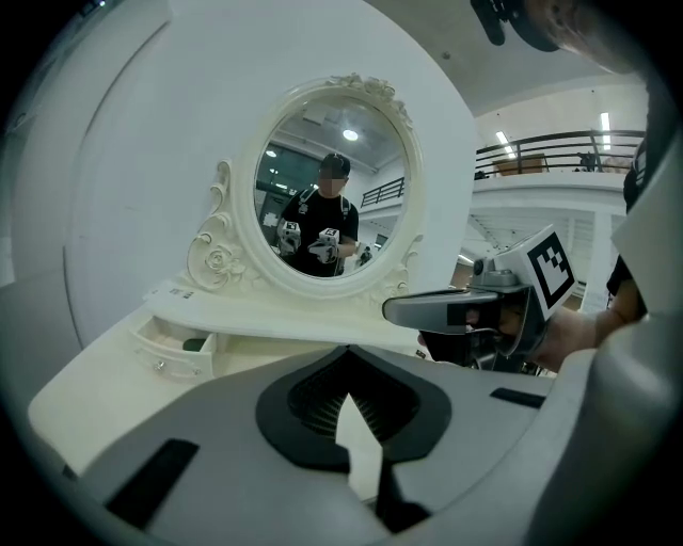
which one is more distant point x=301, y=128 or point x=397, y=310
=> Point x=301, y=128.
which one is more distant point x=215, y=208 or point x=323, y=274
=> Point x=323, y=274.
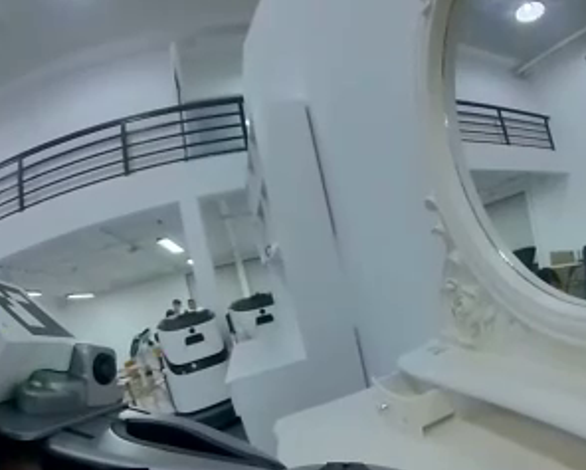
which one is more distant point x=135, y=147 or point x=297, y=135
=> Point x=135, y=147.
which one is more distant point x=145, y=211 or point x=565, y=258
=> Point x=145, y=211.
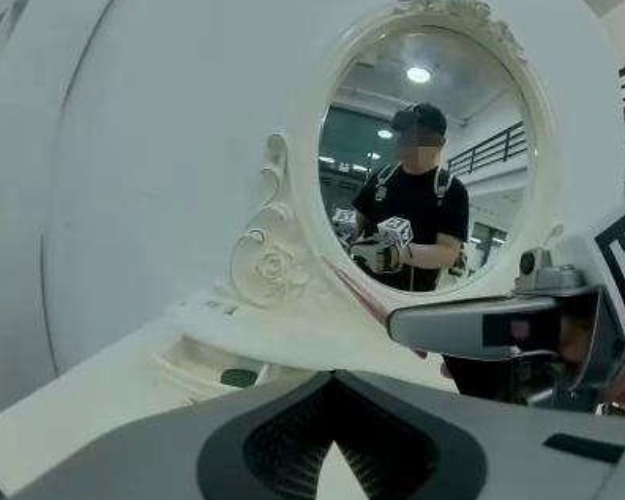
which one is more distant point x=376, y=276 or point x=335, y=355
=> Point x=376, y=276.
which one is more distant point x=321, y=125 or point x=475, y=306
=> Point x=321, y=125.
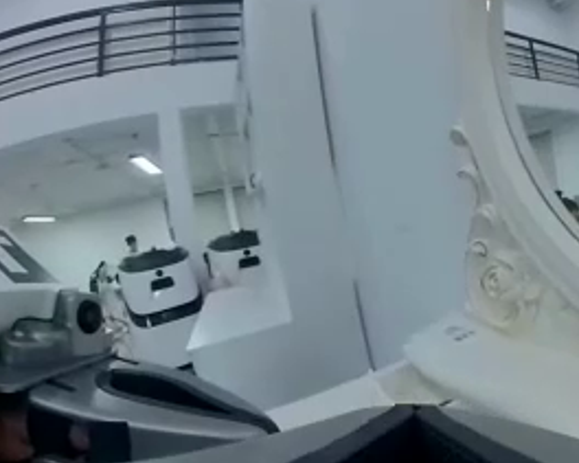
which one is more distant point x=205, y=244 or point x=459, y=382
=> Point x=205, y=244.
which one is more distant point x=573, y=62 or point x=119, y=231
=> Point x=119, y=231.
